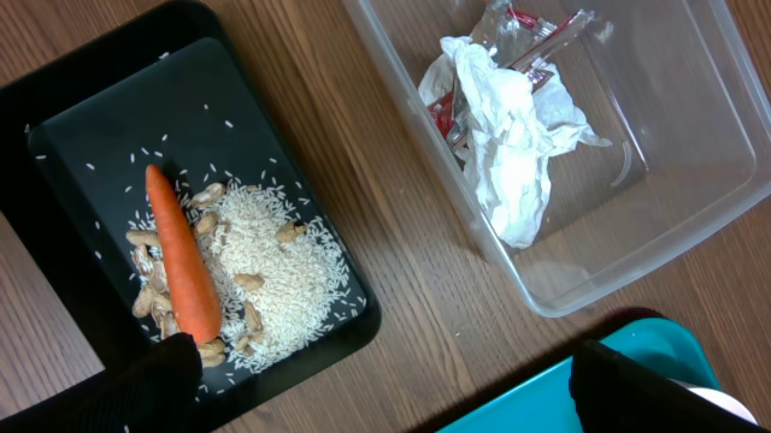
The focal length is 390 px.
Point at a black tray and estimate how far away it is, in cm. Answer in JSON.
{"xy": [118, 95], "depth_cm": 29.2}
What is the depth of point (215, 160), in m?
0.299
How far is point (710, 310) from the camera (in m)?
0.341
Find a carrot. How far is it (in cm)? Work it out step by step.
Position in the image: (196, 307)
Endpoints: (157, 168), (207, 342)
Size in the image = √((207 - 157)² + (342 - 168)²) = 181 px
True size ≈ 13.4 cm
Distance from the camera = focal length · true size / size in the image = 390 · 13.4 / 181 = 28.9 cm
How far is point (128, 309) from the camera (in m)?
0.301
